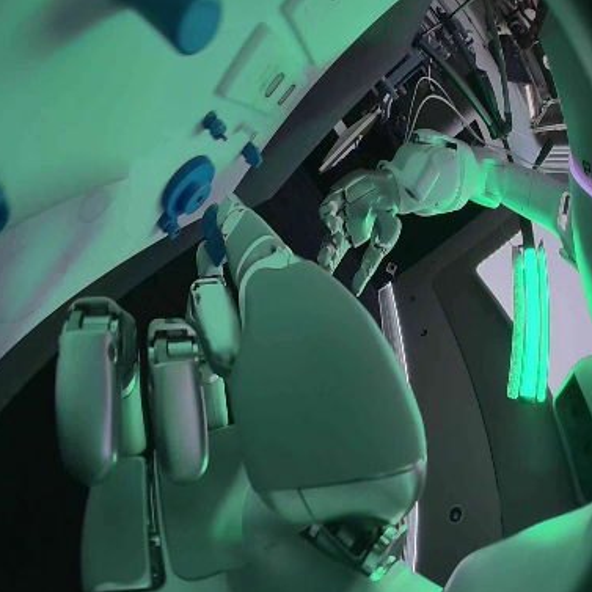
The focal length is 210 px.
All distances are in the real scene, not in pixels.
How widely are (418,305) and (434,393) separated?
0.93 m

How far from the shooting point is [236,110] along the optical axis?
0.16 metres

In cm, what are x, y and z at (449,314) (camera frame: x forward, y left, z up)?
(181.6, -152.6, -14.2)

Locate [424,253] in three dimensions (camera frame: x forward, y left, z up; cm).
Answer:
(261.6, -176.3, 45.3)

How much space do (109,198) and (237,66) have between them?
0.376ft

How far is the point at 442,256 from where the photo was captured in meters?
2.37

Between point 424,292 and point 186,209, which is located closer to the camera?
point 186,209

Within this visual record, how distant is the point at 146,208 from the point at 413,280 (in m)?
2.86

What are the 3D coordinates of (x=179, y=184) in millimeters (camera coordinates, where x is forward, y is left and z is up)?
(155, 98, 79)

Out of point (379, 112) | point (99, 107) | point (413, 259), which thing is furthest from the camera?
point (413, 259)

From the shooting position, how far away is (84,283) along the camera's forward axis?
127 millimetres

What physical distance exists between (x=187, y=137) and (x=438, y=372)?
203.2 centimetres

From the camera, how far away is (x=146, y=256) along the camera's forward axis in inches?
9.33

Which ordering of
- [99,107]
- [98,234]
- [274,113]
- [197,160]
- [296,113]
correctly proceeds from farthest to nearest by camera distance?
[296,113] > [274,113] > [197,160] > [98,234] > [99,107]

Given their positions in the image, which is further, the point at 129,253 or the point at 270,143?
the point at 270,143

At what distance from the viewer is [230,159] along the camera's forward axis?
22.6cm

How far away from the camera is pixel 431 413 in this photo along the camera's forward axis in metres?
1.39

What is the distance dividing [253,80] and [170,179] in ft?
0.32

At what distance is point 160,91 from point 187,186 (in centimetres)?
9.2

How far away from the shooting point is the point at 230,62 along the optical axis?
0.339 ft

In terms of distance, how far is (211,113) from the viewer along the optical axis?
5.19 inches

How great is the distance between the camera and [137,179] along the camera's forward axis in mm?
115

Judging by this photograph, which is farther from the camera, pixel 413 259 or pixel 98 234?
pixel 413 259
